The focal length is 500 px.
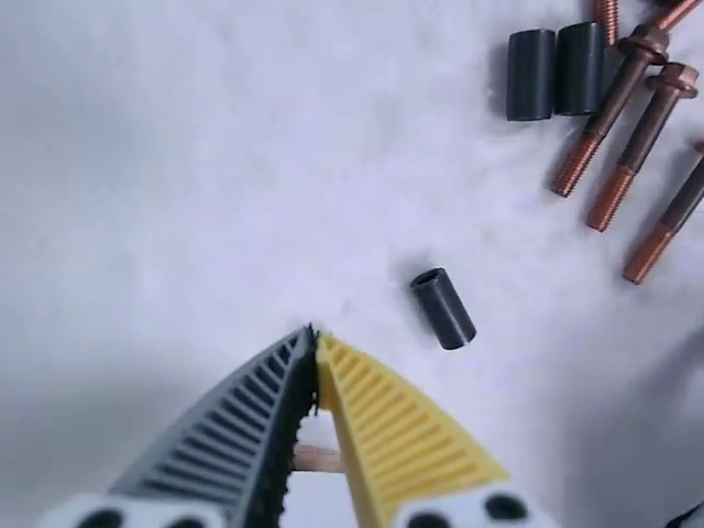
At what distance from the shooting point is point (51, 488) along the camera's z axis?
0.249 m

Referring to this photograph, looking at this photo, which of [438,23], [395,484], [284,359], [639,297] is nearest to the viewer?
[395,484]

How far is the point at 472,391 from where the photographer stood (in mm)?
243

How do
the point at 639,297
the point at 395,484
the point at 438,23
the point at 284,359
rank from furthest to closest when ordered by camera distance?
1. the point at 639,297
2. the point at 438,23
3. the point at 284,359
4. the point at 395,484

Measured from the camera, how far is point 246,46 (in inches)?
8.24

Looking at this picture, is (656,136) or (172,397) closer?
(656,136)

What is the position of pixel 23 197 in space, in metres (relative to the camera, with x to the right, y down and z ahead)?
(-0.146, -0.030, 0.220)

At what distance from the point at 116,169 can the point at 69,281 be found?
56mm

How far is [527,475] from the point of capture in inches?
9.94

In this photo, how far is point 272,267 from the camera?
0.751 feet

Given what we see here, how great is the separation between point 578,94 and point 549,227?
0.191ft

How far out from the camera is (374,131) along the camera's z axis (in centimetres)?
21.8

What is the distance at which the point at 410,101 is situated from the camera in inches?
8.48

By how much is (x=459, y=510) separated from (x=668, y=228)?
0.199 m

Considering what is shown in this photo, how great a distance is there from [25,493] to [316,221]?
0.201m

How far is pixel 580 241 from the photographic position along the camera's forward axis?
0.753ft

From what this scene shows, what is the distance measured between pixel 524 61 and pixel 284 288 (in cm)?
14.0

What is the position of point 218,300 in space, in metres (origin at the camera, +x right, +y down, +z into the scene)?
(-0.063, 0.017, 0.231)

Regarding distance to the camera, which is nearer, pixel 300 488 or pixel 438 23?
pixel 438 23

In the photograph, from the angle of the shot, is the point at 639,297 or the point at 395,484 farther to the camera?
the point at 639,297

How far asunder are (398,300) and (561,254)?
0.256 ft

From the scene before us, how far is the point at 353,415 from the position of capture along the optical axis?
0.100 meters

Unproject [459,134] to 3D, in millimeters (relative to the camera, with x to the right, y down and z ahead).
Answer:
(46, -57, 219)
